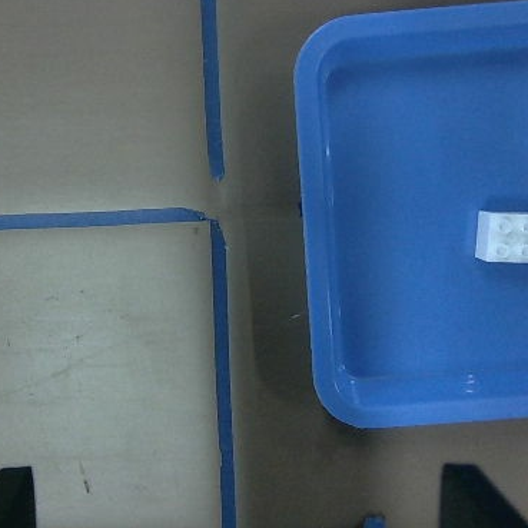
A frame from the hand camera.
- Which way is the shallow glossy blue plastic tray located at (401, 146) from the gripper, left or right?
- To bring the tool in line with the shallow glossy blue plastic tray located at (401, 146), nudge it right.
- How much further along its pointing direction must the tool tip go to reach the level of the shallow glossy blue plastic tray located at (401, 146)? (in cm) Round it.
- Looking down the gripper's axis, the fingertips are behind the shallow glossy blue plastic tray located at (401, 146) by 29 centimeters.
